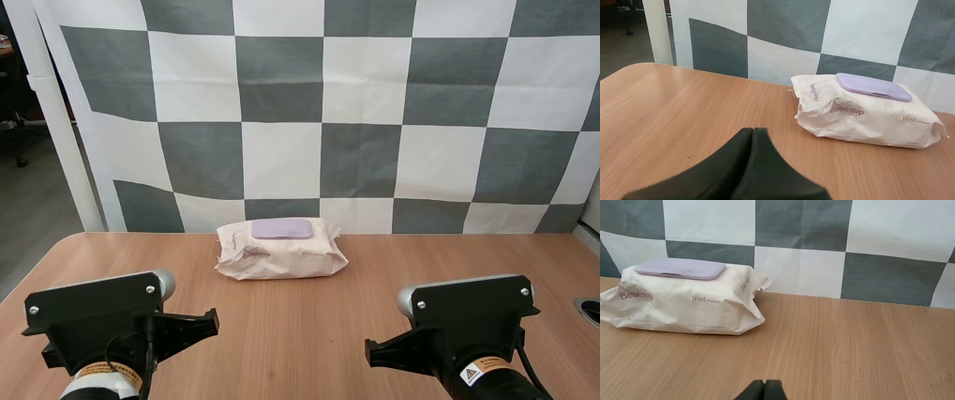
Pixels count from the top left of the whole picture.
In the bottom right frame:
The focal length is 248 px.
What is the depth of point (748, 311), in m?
0.320
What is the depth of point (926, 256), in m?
0.389
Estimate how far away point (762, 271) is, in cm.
44.7
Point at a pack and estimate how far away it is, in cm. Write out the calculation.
Location: (678, 299)
Edge pixels: (607, 289), (753, 301)
Span in the image = √((753 - 607)² + (301 - 289)²) = 146 px
Physical span ≈ 18.8 cm
Depth = focal length × physical span / span in the image = 248 × 18.8 / 146 = 31.9 cm
